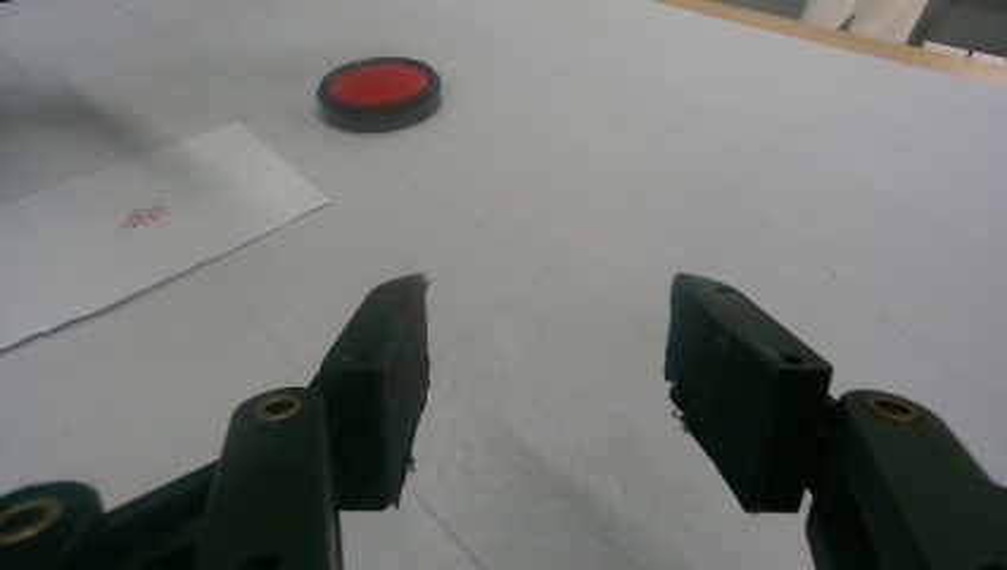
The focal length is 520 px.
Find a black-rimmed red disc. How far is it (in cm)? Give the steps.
Location: (378, 93)
Edge pixels: (317, 95), (440, 95)
Apparent span = 440 − 317 = 123 px
Actual span ≈ 6.8 cm
Depth = focal length × actual span / apparent span = 520 × 6.8 / 123 = 28.7 cm
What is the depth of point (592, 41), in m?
0.356
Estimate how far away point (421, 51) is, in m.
0.351
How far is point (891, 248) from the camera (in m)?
0.204
